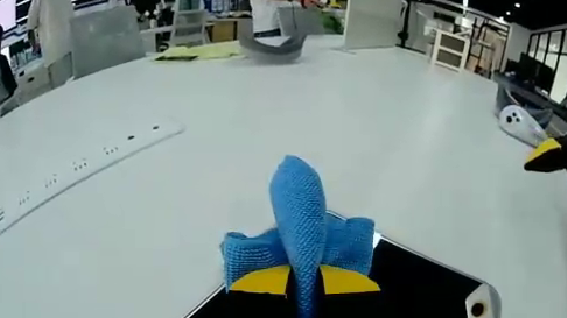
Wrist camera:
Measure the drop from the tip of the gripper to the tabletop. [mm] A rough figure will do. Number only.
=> 21
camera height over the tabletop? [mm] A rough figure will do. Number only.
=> 132
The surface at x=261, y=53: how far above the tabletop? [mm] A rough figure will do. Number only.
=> 29
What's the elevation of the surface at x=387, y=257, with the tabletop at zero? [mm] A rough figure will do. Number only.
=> 0
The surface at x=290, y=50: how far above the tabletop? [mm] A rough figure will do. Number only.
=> 36
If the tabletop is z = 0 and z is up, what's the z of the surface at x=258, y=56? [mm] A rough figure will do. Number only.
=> 21
